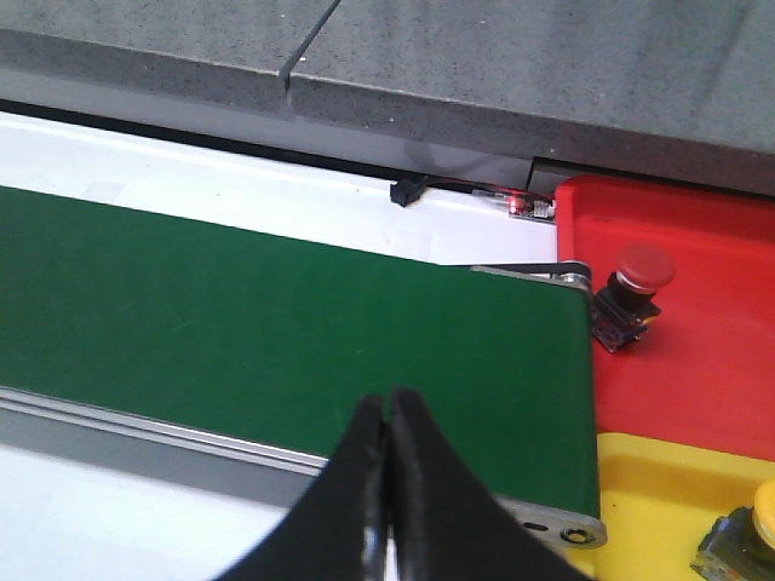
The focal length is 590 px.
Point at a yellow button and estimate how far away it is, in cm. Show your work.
Position in the image: (762, 512)
Endpoints: (763, 483), (763, 540)
Size in the image = 540 - 483 = 57 px
Real size ~ 2.6 cm
Depth = focal length * real size / size in the image = 590 * 2.6 / 57 = 26.9 cm
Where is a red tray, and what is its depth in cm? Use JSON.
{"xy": [709, 364], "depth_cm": 43.3}
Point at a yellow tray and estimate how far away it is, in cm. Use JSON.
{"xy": [666, 496], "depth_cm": 35.8}
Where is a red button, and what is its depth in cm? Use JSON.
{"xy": [642, 270], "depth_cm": 38.9}
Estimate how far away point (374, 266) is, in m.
0.39
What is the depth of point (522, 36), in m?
0.58
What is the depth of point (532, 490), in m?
0.29
